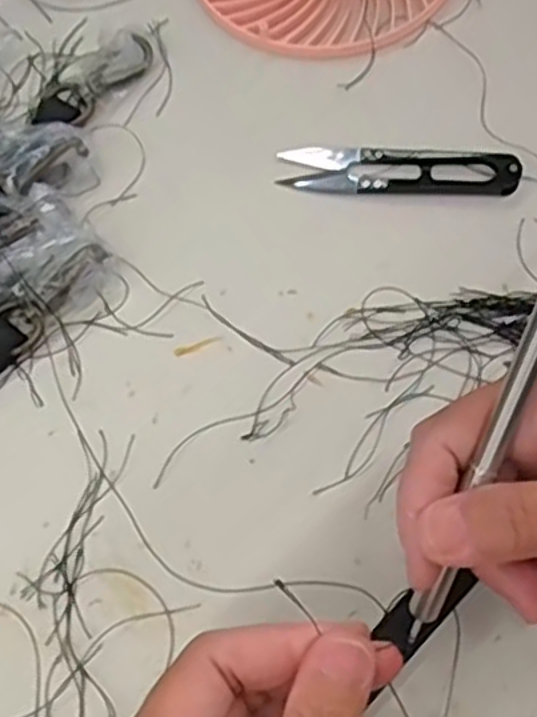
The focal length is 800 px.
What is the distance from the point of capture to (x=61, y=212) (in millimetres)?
336

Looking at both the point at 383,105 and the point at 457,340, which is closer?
the point at 457,340

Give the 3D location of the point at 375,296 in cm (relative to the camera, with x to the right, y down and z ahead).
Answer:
(4.4, -2.6, 32.8)

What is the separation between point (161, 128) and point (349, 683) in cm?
25.1

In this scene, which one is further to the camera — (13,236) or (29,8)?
(29,8)

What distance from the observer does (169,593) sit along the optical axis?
292mm

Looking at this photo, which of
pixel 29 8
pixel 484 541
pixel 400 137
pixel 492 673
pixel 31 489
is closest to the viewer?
pixel 484 541

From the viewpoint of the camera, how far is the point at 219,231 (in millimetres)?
345

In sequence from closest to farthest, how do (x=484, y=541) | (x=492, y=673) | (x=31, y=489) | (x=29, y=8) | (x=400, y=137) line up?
(x=484, y=541) → (x=492, y=673) → (x=31, y=489) → (x=400, y=137) → (x=29, y=8)

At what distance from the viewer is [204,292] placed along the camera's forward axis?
1.099 feet

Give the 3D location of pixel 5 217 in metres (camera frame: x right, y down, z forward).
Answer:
(-0.105, -0.057, 0.330)

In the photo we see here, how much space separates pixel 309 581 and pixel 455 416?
3.67 inches

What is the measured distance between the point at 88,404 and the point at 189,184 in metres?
0.106

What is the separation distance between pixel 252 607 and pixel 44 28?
0.928ft

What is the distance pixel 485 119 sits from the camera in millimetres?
353

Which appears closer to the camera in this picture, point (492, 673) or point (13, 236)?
point (492, 673)

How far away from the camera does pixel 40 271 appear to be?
0.325 meters

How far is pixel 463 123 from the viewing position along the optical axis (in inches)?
13.94

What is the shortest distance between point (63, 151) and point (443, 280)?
0.168 meters

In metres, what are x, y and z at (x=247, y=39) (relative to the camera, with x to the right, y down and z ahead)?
(-0.010, -0.148, 0.372)

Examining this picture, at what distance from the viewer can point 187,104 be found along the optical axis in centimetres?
36.7

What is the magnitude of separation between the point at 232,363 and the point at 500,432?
12.5cm

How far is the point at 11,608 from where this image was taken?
0.964 ft
